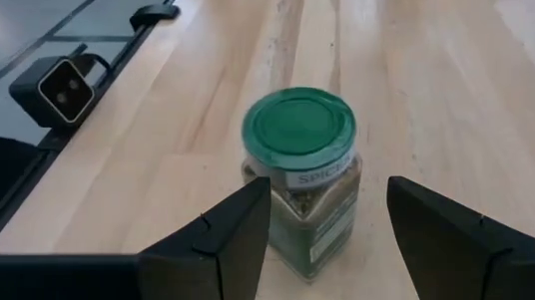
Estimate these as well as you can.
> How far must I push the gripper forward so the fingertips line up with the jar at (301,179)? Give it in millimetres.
The remaining forward travel before the fingers are even with the jar at (301,179) is 8mm.
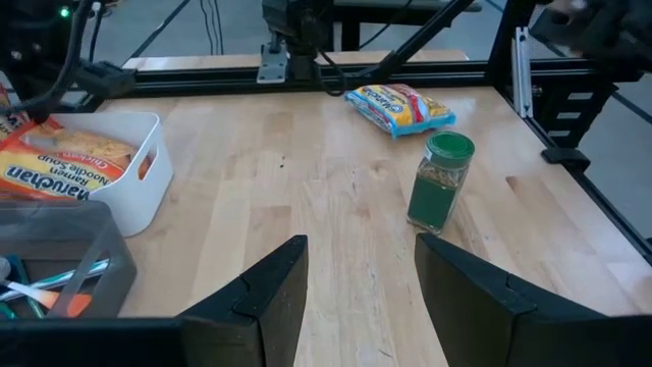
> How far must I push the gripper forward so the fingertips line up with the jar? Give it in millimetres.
The remaining forward travel before the fingers are even with the jar is 205mm.
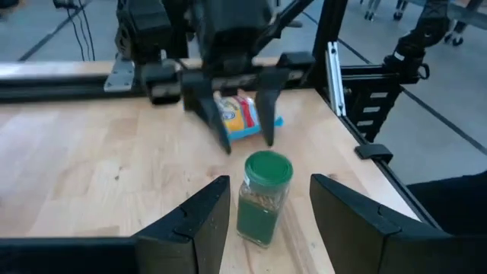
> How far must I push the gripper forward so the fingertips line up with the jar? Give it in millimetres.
The remaining forward travel before the fingers are even with the jar is 96mm.
